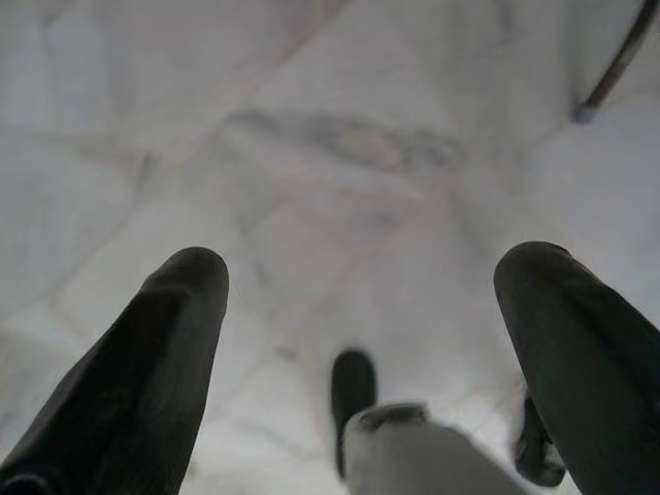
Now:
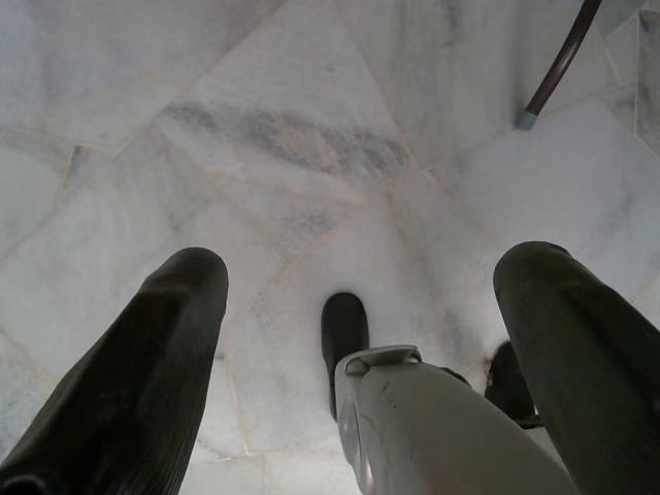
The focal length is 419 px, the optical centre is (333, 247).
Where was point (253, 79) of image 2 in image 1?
[314, 84]
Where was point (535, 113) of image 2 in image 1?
[594, 107]
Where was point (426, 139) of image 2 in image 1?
[485, 136]
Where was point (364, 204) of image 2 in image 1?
[427, 202]
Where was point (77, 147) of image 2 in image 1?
[147, 156]
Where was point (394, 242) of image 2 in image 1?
[458, 238]
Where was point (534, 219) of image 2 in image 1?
[596, 211]
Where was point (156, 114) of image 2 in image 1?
[221, 121]
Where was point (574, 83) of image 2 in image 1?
[631, 75]
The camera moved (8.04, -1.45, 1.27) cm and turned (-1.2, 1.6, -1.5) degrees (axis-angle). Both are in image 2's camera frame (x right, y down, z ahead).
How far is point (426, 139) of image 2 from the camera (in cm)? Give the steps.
In image 1: (485, 136)
Lens distortion: small
Corrected for the turn = (485, 136) rotated by (1.2, -1.6, 1.5) degrees = (476, 132)
Shift in x = 476 - 426 = 50 px
Pixels from centre = 476 - 333 = 143 px
Depth = (focal length * move right - pixels from centre * move ahead) / shift = (419 * 8.04 - 143 * 1.27) / 50 = (3368.76 - 181.61) / 50 = 3187.15 / 50 = 63.7 cm
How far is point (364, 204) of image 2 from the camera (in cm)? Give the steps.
In image 1: (427, 202)
Lens distortion: small
Corrected for the turn = (427, 202) rotated by (1.2, -1.6, 1.5) degrees = (416, 196)
Shift in x = 416 - 364 = 52 px
Pixels from centre = 416 - 333 = 83 px
Depth = (focal length * move right - pixels from centre * move ahead) / shift = (419 * 8.04 - 83 * 1.27) / 52 = (3368.76 - 105.41) / 52 = 3263.35 / 52 = 62.8 cm
